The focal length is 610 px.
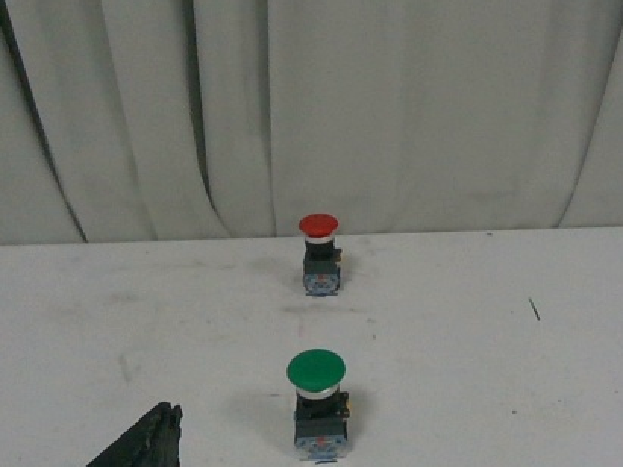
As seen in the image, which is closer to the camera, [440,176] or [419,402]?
[419,402]

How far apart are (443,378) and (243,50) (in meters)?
0.355

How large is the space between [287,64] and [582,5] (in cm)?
28.1

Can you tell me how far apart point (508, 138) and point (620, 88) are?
0.116 m

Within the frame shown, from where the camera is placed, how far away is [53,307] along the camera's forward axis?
0.617 meters

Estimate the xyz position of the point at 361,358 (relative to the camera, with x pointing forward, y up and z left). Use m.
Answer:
(0.511, -0.107, -0.043)

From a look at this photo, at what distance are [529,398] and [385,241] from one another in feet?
0.911

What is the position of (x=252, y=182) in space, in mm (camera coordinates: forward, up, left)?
(670, 55, 63)

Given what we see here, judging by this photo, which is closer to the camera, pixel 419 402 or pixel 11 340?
pixel 419 402

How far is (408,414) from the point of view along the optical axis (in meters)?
0.448

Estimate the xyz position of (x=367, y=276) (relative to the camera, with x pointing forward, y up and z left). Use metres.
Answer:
(0.629, -0.046, -0.059)

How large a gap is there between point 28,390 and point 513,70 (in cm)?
52.5

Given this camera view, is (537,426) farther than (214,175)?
No

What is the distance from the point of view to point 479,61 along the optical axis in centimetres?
58.4

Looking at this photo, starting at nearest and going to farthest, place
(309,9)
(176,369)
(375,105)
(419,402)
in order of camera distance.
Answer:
(419,402) → (176,369) → (309,9) → (375,105)

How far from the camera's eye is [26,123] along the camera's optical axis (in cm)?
64.7

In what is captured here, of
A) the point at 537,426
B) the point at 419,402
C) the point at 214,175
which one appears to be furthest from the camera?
the point at 214,175

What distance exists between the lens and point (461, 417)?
0.441m

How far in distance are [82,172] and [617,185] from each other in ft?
1.924

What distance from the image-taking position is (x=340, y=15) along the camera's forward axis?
1.871 feet

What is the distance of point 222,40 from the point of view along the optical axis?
1.910 ft

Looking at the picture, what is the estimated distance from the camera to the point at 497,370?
485 mm

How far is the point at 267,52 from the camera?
1.941ft
